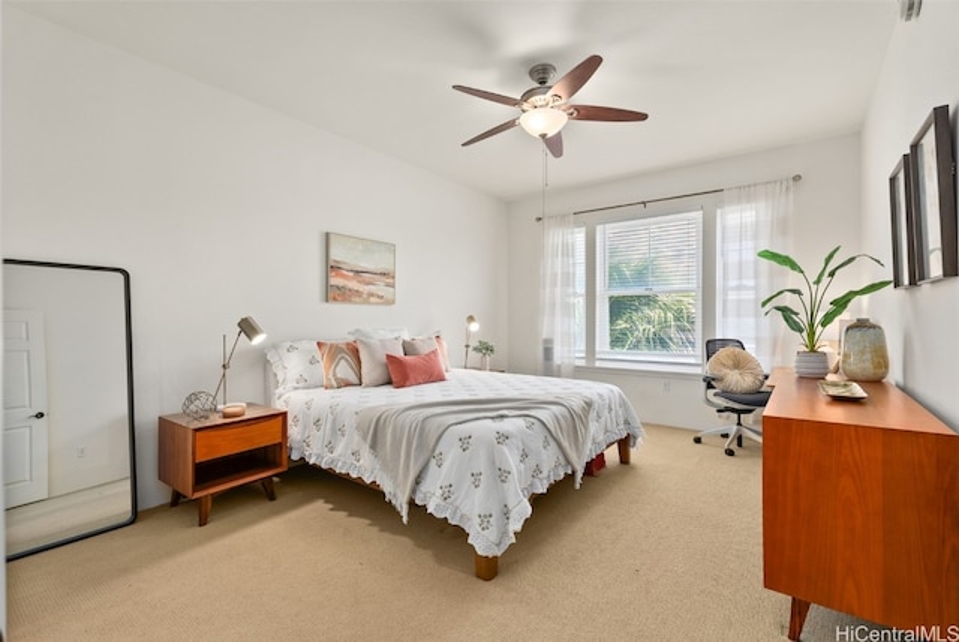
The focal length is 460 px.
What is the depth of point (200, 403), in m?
2.805
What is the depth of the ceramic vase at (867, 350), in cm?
222.7
